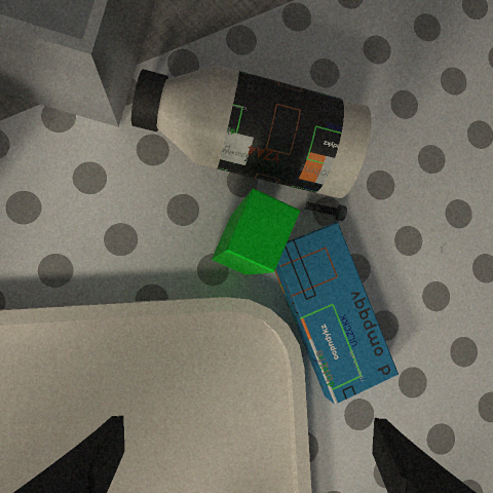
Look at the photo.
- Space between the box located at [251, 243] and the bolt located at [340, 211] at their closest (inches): 1.1in
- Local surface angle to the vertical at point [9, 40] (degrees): 0°
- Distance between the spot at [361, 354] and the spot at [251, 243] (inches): 4.5in
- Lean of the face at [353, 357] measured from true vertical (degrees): 90°
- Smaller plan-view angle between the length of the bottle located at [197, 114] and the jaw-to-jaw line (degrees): 11°
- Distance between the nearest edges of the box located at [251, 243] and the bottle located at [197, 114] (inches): 0.8in
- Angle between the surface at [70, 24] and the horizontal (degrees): 0°
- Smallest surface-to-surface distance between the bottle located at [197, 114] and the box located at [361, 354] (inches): 0.5in
